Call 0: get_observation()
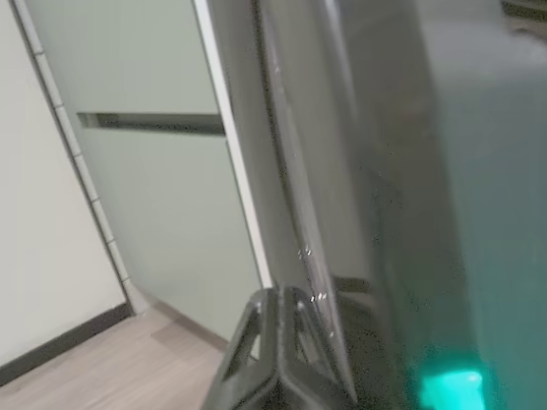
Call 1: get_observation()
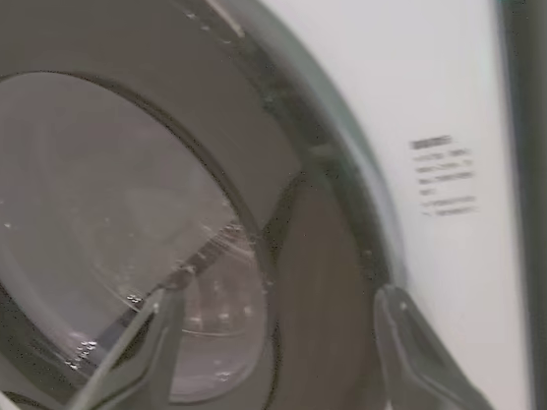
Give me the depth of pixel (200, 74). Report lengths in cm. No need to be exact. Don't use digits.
twenty-seven centimetres

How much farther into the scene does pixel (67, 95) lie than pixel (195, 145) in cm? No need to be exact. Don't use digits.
five centimetres

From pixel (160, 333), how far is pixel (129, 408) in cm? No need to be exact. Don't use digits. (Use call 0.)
twenty-five centimetres

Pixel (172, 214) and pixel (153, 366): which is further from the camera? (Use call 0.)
pixel (153, 366)

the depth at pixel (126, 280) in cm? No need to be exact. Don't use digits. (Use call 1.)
forty-four centimetres

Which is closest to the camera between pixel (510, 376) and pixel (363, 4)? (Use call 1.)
pixel (363, 4)

